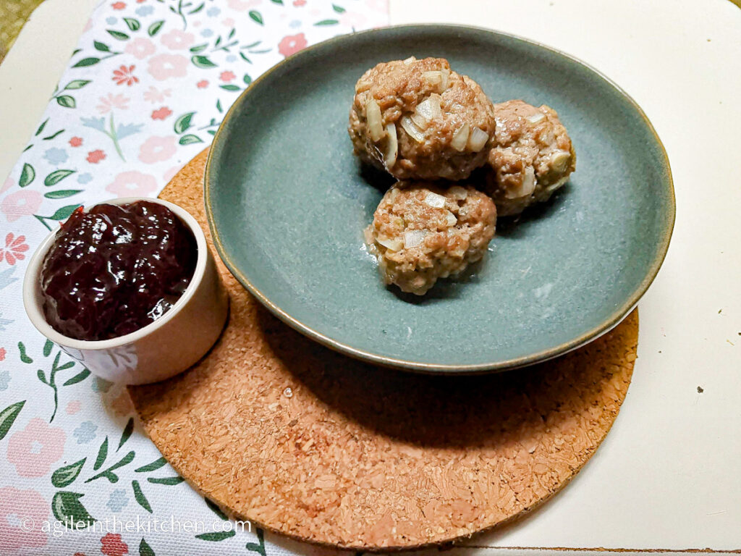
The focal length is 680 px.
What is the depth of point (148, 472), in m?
0.256
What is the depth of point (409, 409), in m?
0.256
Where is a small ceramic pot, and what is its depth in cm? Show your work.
Location: (155, 337)
Edges: (39, 331), (227, 311)
Span in pixels = sqrt((227 - 39)^2 + (331 - 311)^2) = 189 px
Real span ≈ 6.8 cm
Distance = focal length * real span / span in pixels = 680 * 6.8 / 189 = 24.5 cm
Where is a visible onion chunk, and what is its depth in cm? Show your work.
Location: (391, 146)
Edges: (389, 167), (392, 123)
Span in pixels = sqrt((392 - 389)^2 + (167 - 123)^2) = 44 px
Real span ≈ 1.7 cm
Distance = focal length * real span / span in pixels = 680 * 1.7 / 44 = 26.3 cm
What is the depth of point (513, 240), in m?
0.288
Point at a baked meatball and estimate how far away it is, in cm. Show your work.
Location: (422, 120)
Edges: (353, 102), (490, 137)
Span in pixels = sqrt((490 - 353)^2 + (137 - 102)^2) = 141 px
Real span ≈ 5.4 cm
Distance = focal length * real span / span in pixels = 680 * 5.4 / 141 = 26.0 cm
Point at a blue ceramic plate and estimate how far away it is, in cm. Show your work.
Location: (527, 263)
Edges: (205, 188), (668, 233)
Span in pixels = sqrt((668 - 205)^2 + (233 - 188)^2) = 465 px
Real span ≈ 19.2 cm
Distance = focal length * real span / span in pixels = 680 * 19.2 / 465 = 28.1 cm
